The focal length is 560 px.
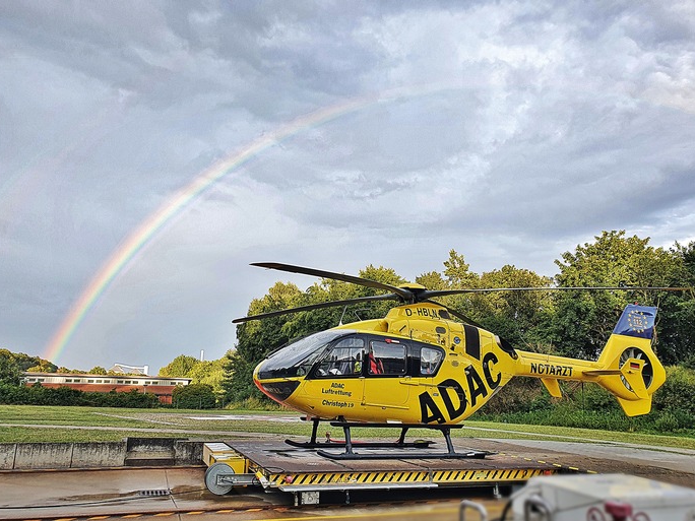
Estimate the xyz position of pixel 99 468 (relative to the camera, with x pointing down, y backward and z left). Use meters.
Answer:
(4.25, -11.50, 5.06)

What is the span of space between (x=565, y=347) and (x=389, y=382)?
1149 inches

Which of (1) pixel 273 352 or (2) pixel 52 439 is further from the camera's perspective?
(2) pixel 52 439

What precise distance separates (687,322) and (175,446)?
32785 millimetres

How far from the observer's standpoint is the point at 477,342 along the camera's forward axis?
41.0 feet

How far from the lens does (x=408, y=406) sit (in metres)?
11.4

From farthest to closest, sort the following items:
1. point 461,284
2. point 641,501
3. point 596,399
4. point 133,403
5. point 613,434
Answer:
point 461,284, point 133,403, point 596,399, point 613,434, point 641,501

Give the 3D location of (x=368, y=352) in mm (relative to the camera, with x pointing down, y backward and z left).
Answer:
(1826, -11107, -411)

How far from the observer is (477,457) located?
11684 mm

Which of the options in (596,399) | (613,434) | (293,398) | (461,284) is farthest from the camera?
(461,284)

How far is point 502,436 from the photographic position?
21.4 meters

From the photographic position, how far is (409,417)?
37.6ft

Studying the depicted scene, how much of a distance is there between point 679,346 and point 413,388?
31.4m

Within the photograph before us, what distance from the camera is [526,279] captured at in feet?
189

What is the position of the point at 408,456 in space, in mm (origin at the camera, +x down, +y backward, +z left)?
(3940, -11307, -1235)

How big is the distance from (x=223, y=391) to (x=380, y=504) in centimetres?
4587

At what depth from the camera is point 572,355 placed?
36.9 metres

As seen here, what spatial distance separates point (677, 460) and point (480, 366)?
710cm

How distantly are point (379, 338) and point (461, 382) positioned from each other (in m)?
2.23

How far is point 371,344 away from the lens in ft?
36.6

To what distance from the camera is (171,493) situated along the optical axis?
31.5 ft

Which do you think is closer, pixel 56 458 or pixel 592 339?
pixel 56 458

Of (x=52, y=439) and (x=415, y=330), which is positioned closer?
(x=415, y=330)
